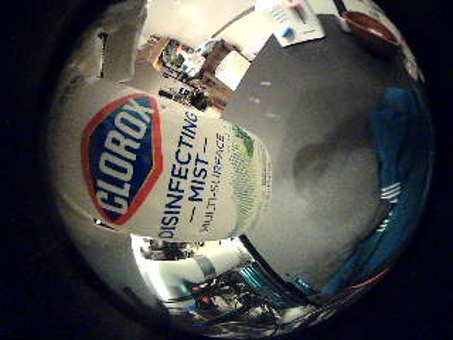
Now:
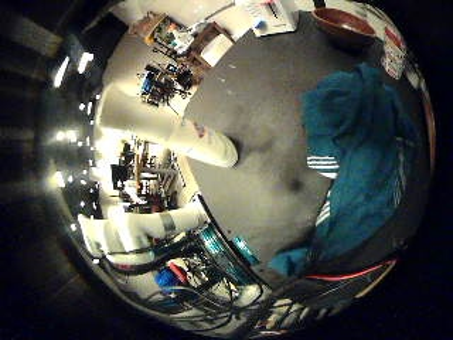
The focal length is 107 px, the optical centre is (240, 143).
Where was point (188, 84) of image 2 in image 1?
[203, 106]
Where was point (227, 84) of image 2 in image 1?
[261, 104]
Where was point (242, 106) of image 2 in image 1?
[295, 133]
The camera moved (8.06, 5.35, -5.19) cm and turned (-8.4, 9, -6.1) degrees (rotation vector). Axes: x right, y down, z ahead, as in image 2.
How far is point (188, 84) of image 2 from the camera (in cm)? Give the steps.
Same point in image 1: (203, 106)
Lens distortion: too large to triangulate
Depth ≈ 224.0 cm
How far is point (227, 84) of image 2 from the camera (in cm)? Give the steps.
Same point in image 1: (261, 104)
Lens distortion: too large to triangulate
Depth ≈ 33.6 cm
